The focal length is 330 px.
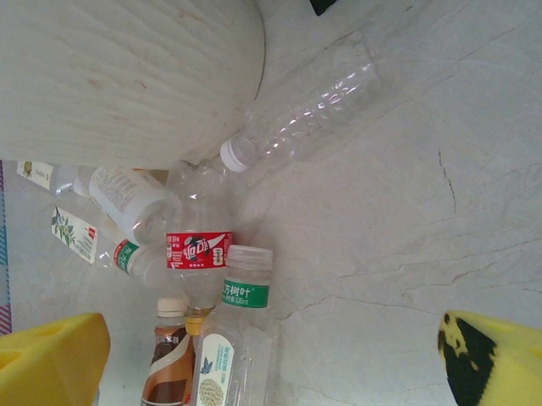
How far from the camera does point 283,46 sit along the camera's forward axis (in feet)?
1.011

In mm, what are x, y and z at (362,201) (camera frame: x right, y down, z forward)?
(74, -2, 259)

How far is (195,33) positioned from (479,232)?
0.244m

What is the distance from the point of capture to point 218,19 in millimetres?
270

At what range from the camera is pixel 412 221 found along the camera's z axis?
0.777ft

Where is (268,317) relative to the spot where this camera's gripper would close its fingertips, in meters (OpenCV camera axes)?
(-0.001, 0.066, 0.204)

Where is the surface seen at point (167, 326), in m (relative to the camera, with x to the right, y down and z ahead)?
(-0.096, 0.118, 0.319)

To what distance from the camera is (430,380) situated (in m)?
0.226

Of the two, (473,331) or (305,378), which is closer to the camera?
(473,331)

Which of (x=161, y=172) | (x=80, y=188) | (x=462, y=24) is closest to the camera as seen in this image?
(x=462, y=24)

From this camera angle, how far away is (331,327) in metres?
0.269

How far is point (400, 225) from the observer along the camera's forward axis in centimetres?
24.2

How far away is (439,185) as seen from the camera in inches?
8.96

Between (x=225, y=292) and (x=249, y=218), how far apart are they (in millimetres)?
76

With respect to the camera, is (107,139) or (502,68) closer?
(502,68)

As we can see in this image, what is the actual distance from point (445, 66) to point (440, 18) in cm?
3.5

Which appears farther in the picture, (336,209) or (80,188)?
(80,188)

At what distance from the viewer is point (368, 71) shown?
0.852ft

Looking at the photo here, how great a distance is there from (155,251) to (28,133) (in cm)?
16.7

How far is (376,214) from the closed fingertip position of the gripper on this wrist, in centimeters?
18.1

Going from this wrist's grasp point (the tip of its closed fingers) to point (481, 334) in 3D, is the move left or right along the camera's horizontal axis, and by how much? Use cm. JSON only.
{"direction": "right", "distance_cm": 4.7}

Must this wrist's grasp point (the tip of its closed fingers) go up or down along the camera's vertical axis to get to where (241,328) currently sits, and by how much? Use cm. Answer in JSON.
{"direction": "down", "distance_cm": 6.4}

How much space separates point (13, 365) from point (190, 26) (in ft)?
0.797

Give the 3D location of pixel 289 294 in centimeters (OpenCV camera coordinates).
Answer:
(2.0, 8.0, 29.4)

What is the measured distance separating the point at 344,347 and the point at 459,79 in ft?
0.701

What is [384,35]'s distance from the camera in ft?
0.833

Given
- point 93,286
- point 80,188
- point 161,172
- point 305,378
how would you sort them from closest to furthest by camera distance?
point 305,378 < point 161,172 < point 80,188 < point 93,286
